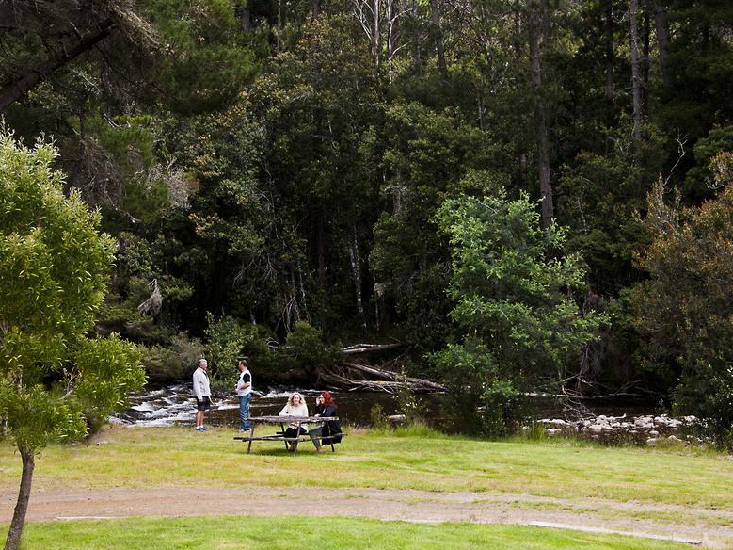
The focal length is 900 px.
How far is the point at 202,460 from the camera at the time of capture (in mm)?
16278

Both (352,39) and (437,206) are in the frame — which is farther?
(352,39)

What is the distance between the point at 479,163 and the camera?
3723cm

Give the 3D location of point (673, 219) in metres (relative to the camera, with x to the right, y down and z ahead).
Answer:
(9.55, -1.71, 28.01)

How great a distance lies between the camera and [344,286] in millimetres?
46880

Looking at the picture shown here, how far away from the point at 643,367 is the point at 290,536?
84.1 feet

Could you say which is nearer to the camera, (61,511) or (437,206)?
(61,511)

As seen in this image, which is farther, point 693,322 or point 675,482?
point 693,322

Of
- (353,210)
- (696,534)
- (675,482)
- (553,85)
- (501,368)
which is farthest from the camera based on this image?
(353,210)

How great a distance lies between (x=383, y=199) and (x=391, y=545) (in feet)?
114

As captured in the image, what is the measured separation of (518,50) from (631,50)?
4.68m

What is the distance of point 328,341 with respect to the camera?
44.3 meters

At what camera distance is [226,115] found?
1669 inches

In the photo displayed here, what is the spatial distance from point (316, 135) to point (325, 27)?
523cm

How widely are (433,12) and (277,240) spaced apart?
13.3m

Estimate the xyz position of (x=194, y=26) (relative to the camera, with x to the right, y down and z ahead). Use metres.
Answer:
(-4.07, -5.86, 21.32)

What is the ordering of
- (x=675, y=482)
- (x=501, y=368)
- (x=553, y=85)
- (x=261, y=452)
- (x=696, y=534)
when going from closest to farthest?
(x=696, y=534), (x=675, y=482), (x=261, y=452), (x=501, y=368), (x=553, y=85)

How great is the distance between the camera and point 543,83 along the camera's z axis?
121 feet

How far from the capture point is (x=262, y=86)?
1725 inches

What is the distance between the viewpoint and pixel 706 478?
15301mm

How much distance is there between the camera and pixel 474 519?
1174 cm

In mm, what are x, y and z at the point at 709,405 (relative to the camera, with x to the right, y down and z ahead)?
(8449, 3205, 22143)

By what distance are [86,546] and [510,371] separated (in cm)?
1506
